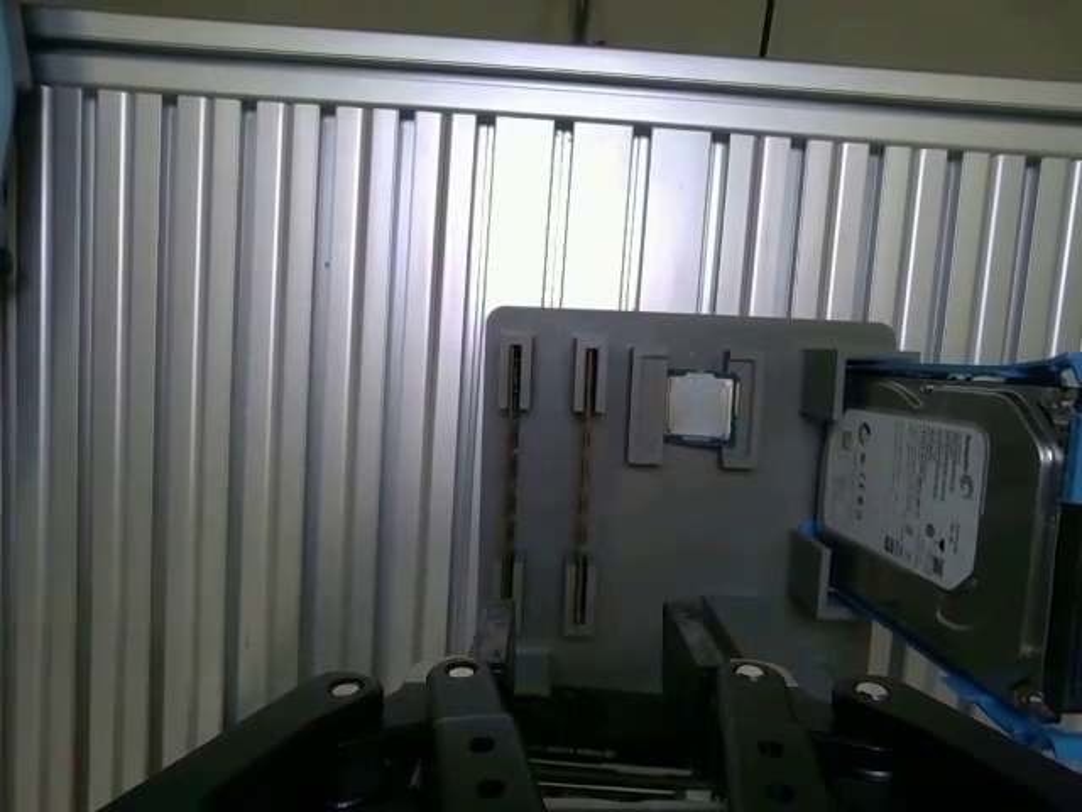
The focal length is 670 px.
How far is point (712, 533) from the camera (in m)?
0.339
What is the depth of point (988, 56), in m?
0.331
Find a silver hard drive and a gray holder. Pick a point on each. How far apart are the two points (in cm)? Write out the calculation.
Silver hard drive: pixel (905, 491), depth ~ 26.0 cm
Gray holder: pixel (677, 540), depth ~ 34.0 cm
Offset across the image ~ 8.1 cm
Depth offset = 34.0 - 26.0 = 8.0 cm
Straight-line distance = sqrt(offset across the image**2 + depth offset**2) = sqrt(8.1**2 + 8.0**2) = 11.4 cm
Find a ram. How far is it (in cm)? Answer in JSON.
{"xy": [585, 491], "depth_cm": 33.5}
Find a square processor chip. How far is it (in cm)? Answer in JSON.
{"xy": [699, 410], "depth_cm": 32.7}
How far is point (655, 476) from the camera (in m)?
0.337
